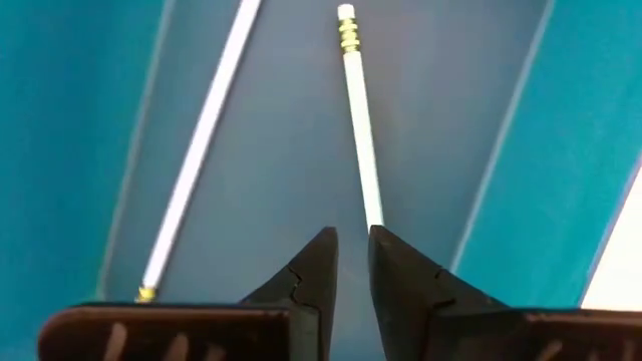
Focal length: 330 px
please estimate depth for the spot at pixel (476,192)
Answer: 0.151 m
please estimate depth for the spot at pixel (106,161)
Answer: 0.147 m
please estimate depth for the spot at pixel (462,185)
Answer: 0.151 m
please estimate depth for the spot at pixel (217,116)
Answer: 0.153 m
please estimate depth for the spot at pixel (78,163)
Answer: 0.134 m
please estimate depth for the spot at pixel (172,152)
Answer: 0.156 m
